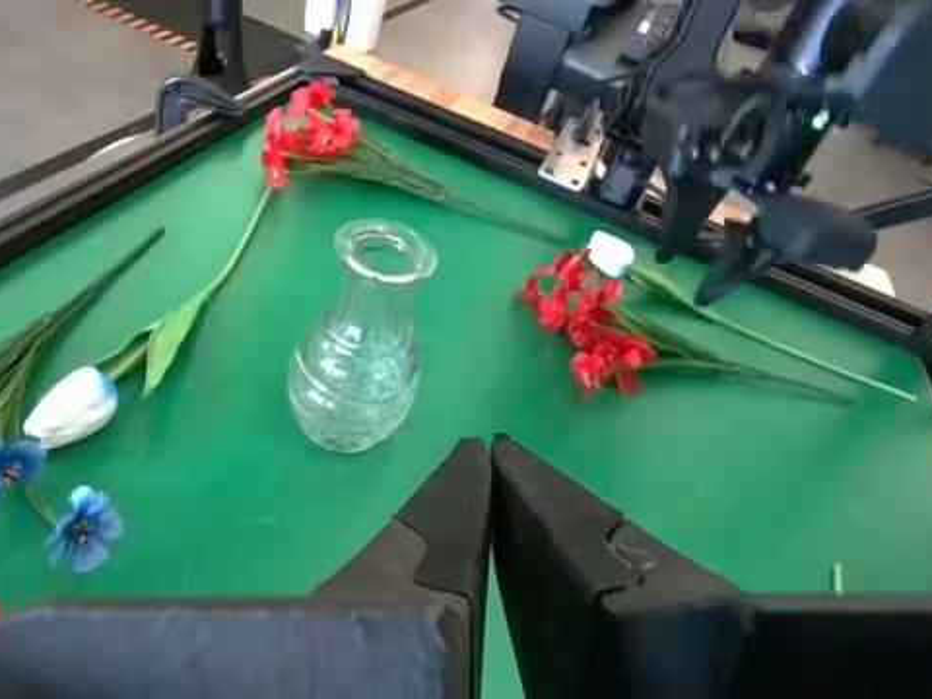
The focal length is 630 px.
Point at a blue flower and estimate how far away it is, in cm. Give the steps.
Position in the image: (90, 525)
Edges: (72, 561), (105, 495)
Span in the image = √((105 - 72)² + (561 - 495)²) = 74 px
Actual span ≈ 3.3 cm
Distance = focal length · actual span / span in the image = 630 · 3.3 / 74 = 28.1 cm
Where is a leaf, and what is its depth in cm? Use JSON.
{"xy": [167, 331], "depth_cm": 38.7}
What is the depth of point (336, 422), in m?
0.352
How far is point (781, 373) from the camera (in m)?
0.556
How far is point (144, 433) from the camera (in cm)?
35.3
